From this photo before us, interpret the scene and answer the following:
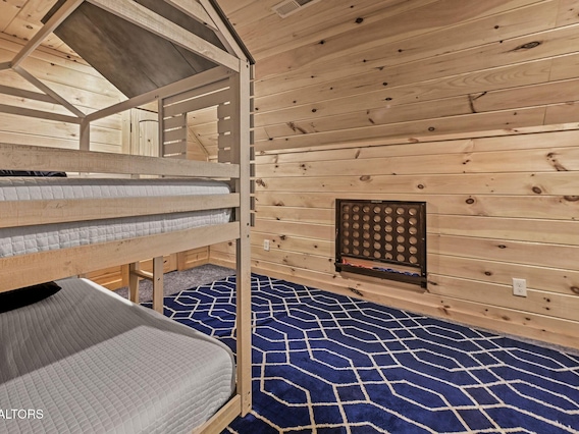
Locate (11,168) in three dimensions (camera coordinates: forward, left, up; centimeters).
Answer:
(64, 62, 11)

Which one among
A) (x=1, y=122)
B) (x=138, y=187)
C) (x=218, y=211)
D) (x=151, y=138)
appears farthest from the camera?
(x=151, y=138)

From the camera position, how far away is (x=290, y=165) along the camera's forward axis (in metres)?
3.22

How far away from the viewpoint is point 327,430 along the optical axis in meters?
1.27

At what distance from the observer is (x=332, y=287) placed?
2.95m

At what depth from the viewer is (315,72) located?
240 cm

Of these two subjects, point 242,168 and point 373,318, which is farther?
point 373,318

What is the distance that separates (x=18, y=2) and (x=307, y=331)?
9.41 ft

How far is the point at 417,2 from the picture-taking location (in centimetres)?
181

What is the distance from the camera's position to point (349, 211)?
2.83 m

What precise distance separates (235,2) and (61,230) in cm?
199

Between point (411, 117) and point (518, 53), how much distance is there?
0.71 meters

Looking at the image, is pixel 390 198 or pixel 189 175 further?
pixel 390 198

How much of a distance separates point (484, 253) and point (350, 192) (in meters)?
1.16

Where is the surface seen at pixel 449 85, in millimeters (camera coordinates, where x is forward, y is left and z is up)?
(2076, -1083, 900)

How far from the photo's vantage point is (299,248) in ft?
10.5

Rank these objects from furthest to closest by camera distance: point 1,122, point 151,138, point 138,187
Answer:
point 151,138, point 1,122, point 138,187

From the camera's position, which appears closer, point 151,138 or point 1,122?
point 1,122

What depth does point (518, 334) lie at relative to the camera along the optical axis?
85.0 inches

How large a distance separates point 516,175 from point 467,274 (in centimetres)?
79

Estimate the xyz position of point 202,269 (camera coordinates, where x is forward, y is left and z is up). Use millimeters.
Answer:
(3698, 1102, -661)

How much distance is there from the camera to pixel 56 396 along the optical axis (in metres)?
0.82

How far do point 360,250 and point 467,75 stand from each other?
1.54 m
